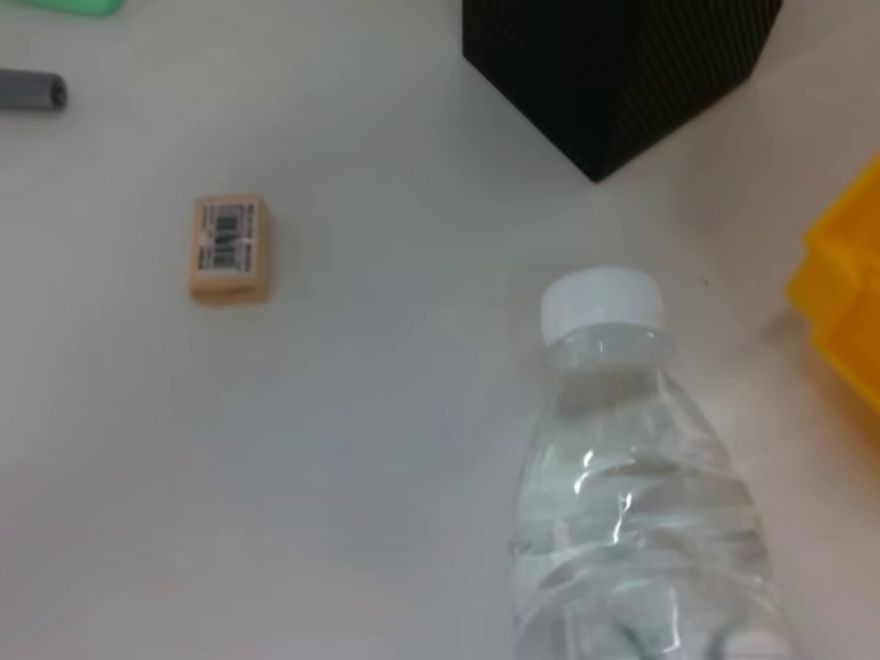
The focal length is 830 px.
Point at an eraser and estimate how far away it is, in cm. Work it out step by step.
Position in the image: (227, 246)
Endpoints: (229, 197), (229, 303)
Span in pixels = 303 - 197 = 106 px
Actual span ≈ 3.3 cm
Distance from the camera = focal length × actual span / span in pixels = 830 × 3.3 / 106 = 25.8 cm
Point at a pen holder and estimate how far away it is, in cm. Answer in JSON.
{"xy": [619, 62], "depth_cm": 22.6}
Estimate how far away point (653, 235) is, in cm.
26.2
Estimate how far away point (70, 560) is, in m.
0.23
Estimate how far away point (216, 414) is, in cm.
24.1
